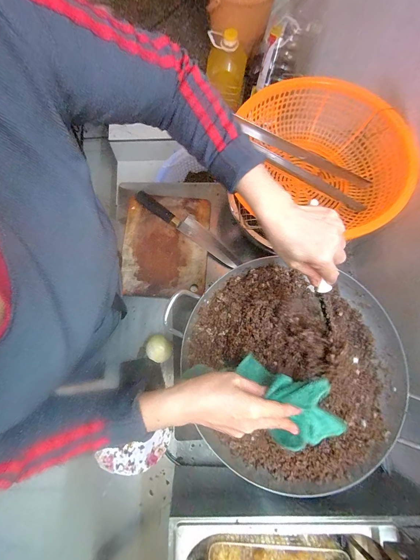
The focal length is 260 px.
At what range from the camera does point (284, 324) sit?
0.43 meters

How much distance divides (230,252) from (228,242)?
0.097 feet

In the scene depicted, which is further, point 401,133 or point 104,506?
point 104,506

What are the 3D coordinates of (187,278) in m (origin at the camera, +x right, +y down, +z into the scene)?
(-0.056, -0.005, 0.609)

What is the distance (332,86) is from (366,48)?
22.62 inches

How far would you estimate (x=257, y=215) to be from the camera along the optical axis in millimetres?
316

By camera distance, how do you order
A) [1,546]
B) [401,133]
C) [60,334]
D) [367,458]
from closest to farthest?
[60,334], [367,458], [401,133], [1,546]

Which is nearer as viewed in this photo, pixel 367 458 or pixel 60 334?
pixel 60 334

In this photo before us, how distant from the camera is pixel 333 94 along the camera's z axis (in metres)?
0.50

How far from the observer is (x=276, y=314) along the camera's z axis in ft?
1.43

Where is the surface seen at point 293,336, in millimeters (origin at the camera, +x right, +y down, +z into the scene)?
(126, 85, 400)

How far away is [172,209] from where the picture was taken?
63.5 cm

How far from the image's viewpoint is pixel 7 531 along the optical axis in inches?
40.23

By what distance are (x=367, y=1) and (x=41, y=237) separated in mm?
1090

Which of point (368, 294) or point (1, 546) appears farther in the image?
point (1, 546)

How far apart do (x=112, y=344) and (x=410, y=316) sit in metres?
0.63

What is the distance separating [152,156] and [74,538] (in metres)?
1.63

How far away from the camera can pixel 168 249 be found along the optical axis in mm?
621

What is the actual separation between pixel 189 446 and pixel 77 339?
0.43 m

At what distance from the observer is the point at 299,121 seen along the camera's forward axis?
0.55 meters

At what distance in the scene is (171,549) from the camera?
1.243ft

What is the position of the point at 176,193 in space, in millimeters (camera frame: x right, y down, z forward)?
(-91, -229, 659)

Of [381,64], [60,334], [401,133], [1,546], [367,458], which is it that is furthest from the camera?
[1,546]
